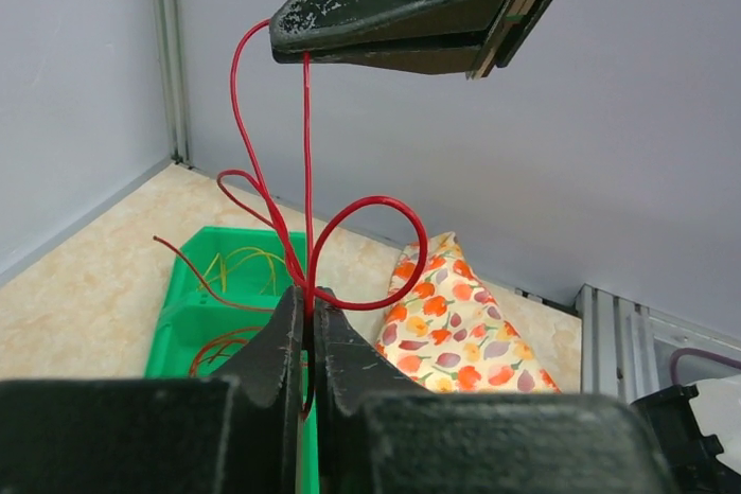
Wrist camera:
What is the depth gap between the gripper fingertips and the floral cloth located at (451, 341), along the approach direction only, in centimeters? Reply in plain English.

In the pointing direction, the distance still to close between the jaws and the floral cloth located at (451, 341) is 17.9 centimeters.

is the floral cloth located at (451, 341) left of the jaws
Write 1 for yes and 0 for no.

0

